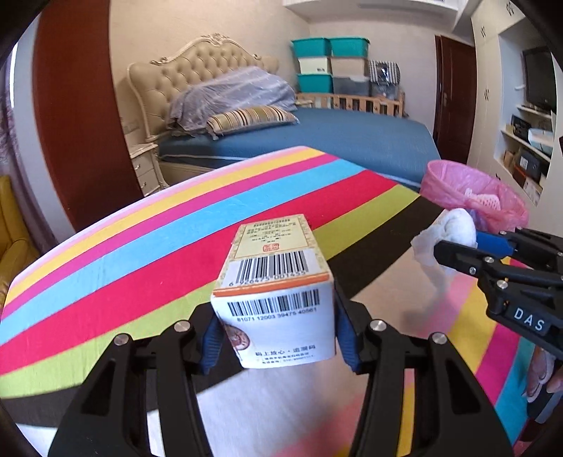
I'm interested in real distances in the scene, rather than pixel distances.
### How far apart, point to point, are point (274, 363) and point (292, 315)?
3.4 cm

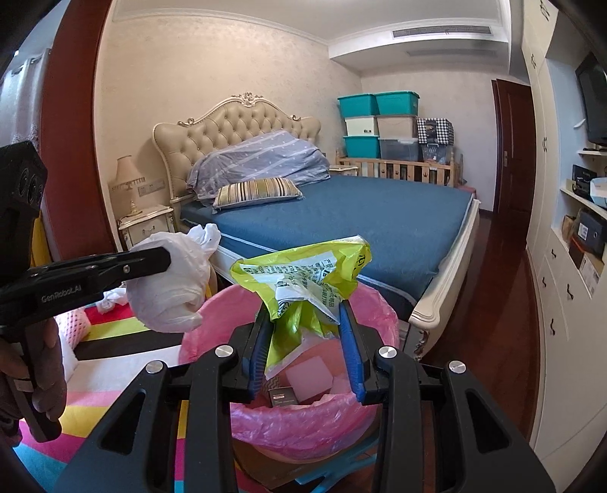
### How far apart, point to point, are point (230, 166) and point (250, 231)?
87.2 cm

